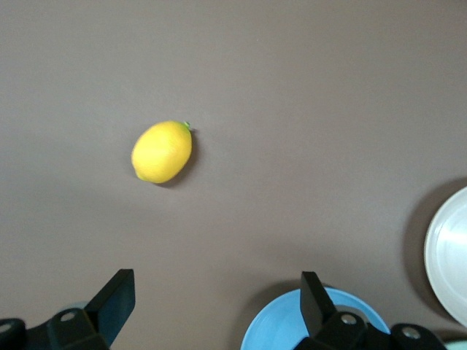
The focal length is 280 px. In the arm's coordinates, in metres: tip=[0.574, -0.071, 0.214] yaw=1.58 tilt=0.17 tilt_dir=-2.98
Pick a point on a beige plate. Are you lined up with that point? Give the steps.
Beige plate: at (449, 255)
Going straight down, the gripper lands at: (233, 237)
Gap right in the image ~ 0.280 m
Gap up in the image ~ -0.029 m
Image right, in the arm's axes = (cos(yaw), sin(yaw)) = (cos(1.58), sin(1.58)) = (-0.009, 1.000)
Image up, in the arm's axes = (-sin(yaw), cos(yaw)) = (-1.000, -0.009)
Move = gap right * image right + gap up * image up = 0.280 * (-0.009, 1.000) + (-0.029) * (-1.000, -0.009) = (0.026, 0.280) m
New position = tip + move = (0.574, -0.071) + (0.026, 0.280) = (0.600, 0.209) m
Length of the move = sqrt(0.026**2 + 0.280**2) = 0.281 m
Lined up (within 0.02 m)? 0.281 >= 0.02, so no
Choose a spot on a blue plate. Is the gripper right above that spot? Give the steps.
Blue plate: at (284, 328)
Going straight down, the gripper lands at: (233, 237)
Gap right in the image ~ 0.066 m
Gap up in the image ~ -0.121 m
Image right, in the arm's axes = (cos(yaw), sin(yaw)) = (cos(1.58), sin(1.58)) = (-0.009, 1.000)
Image up, in the arm's axes = (-sin(yaw), cos(yaw)) = (-1.000, -0.009)
Move = gap right * image right + gap up * image up = 0.066 * (-0.009, 1.000) + (-0.121) * (-1.000, -0.009) = (0.120, 0.067) m
New position = tip + move = (0.574, -0.071) + (0.120, 0.067) = (0.694, -0.004) m
Length of the move = sqrt(0.120**2 + 0.067**2) = 0.137 m
Lined up (within 0.02 m)? 0.137 >= 0.02, so no
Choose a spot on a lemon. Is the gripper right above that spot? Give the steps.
Lemon: at (162, 152)
Going straight down, the gripper lands at: (233, 237)
Gap right in the image ~ -0.080 m
Gap up in the image ~ 0.108 m
Image right, in the arm's axes = (cos(yaw), sin(yaw)) = (cos(1.58), sin(1.58)) = (-0.009, 1.000)
Image up, in the arm's axes = (-sin(yaw), cos(yaw)) = (-1.000, -0.009)
Move = gap right * image right + gap up * image up = -0.080 * (-0.009, 1.000) + 0.108 * (-1.000, -0.009) = (-0.107, -0.081) m
New position = tip + move = (0.574, -0.071) + (-0.107, -0.081) = (0.467, -0.152) m
Length of the move = sqrt((-0.107)**2 + (-0.081)**2) = 0.134 m
Lined up (within 0.02 m)? 0.134 >= 0.02, so no
